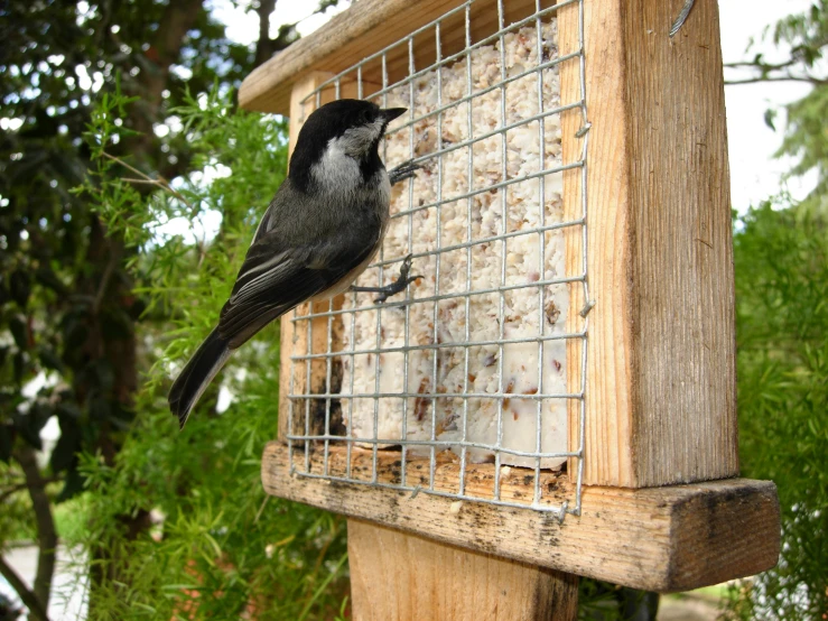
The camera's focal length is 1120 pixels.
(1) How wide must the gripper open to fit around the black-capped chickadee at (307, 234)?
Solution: about 5 cm
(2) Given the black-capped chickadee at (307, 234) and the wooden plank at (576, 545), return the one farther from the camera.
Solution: the black-capped chickadee
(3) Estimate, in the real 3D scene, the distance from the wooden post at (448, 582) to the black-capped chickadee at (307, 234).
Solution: about 12 cm
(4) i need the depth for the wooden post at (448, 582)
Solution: about 34 cm
